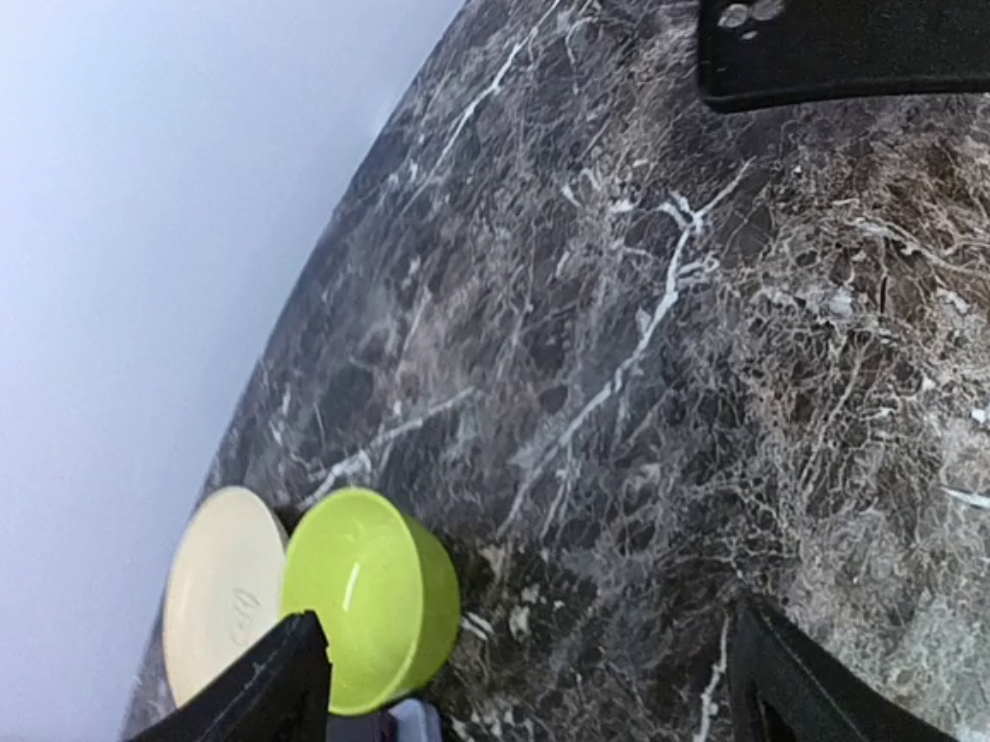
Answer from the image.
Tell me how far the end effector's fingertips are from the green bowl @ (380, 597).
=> about 22.9 cm
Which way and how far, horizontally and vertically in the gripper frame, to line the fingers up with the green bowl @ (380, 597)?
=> 7.6 cm to the left / 16.1 cm down
